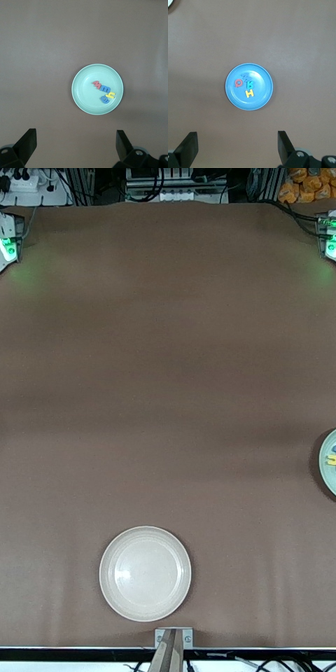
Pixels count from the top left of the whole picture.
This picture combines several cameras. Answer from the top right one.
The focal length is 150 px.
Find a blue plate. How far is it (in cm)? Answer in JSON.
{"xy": [238, 96], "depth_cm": 64.4}
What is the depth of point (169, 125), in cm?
68.1
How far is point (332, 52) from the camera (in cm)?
61.5
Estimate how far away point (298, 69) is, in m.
0.63
